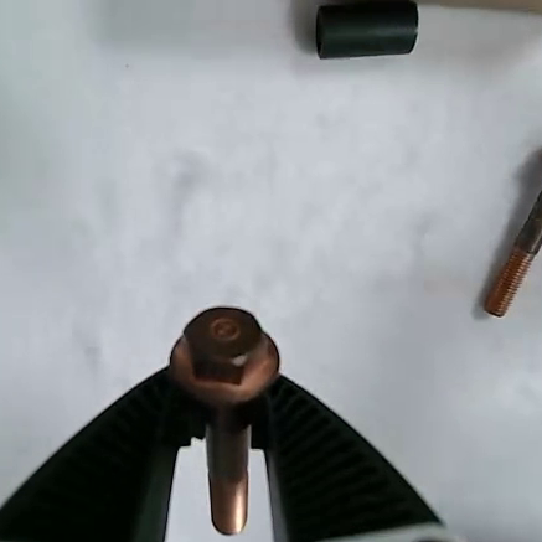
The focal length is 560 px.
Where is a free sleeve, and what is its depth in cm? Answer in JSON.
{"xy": [368, 27], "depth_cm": 21.1}
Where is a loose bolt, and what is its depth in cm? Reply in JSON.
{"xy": [538, 226], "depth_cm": 23.5}
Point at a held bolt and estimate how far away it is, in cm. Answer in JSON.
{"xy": [223, 373], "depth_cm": 11.2}
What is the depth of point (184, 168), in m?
0.233
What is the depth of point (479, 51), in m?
0.227
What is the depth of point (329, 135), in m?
0.232
